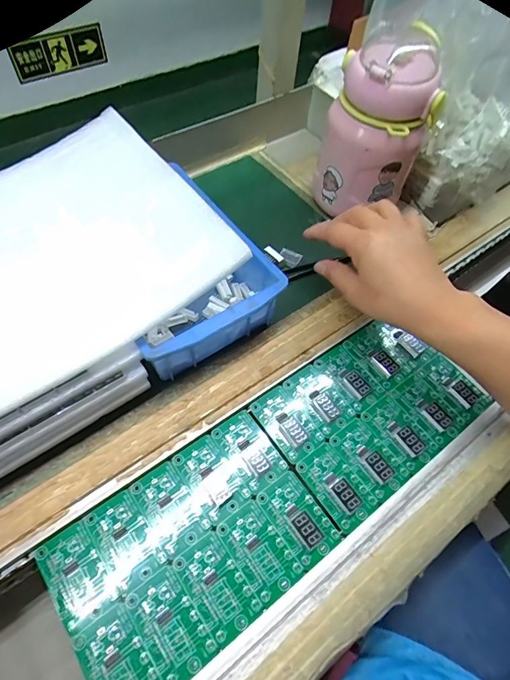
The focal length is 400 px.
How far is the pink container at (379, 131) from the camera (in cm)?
41.2
